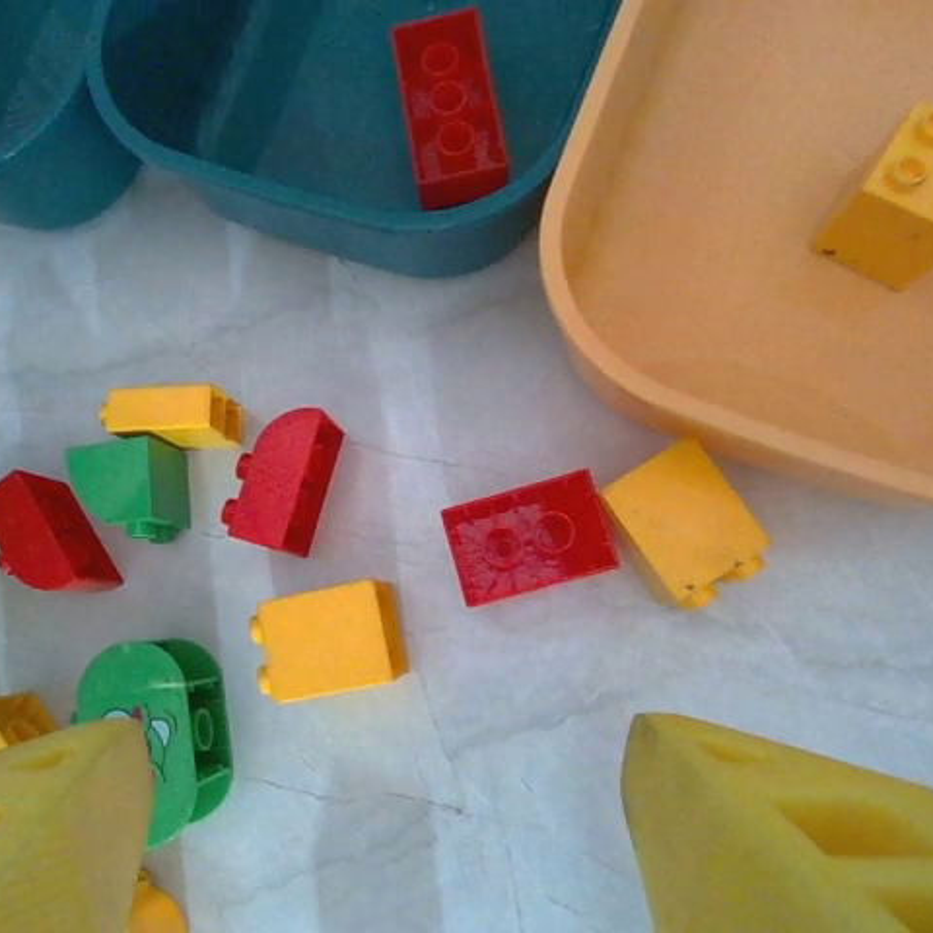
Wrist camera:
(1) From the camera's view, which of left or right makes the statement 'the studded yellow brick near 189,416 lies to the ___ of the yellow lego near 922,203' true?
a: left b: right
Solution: a
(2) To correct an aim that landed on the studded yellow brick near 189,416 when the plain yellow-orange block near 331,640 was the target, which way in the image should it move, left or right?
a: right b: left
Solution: a
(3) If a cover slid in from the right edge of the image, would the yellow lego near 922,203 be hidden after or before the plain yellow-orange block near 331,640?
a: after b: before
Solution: b
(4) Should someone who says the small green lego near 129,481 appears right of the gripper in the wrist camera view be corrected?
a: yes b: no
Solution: a
